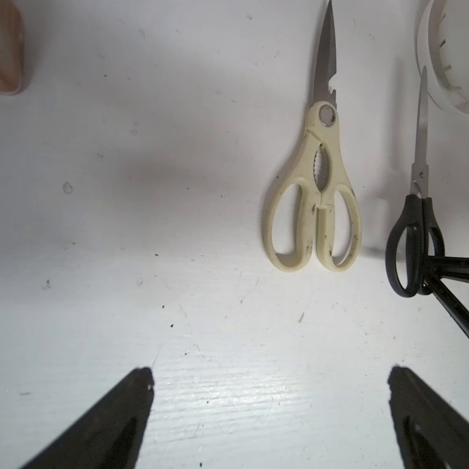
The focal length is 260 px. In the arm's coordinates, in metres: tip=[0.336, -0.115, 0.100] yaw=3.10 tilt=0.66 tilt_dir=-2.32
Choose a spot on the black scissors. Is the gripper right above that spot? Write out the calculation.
Black scissors: pixel (415, 222)
Going straight down, the gripper lands at: (212, 313)
Error right in the picture ≈ 0.133 m
Error up in the picture ≈ 0.058 m
Picture right, in the arm's axes = (cos(yaw), sin(yaw)) = (cos(3.10), sin(3.10)) = (-0.999, 0.042)
Picture up, in the arm's axes = (-sin(yaw), cos(yaw)) = (-0.042, -0.999)
Move = error right × picture right + error up × picture up = 0.133 × (-0.999, 0.042) + 0.058 × (-0.042, -0.999) = (-0.135, -0.052) m
Target = tip + move = (0.336, -0.115) + (-0.135, -0.052) = (0.201, -0.167) m
Distance to move = √((-0.135)² + (-0.052)²) = 0.145 m
Lined up (within 0.02 m)? 0.145 ≥ 0.02, so no
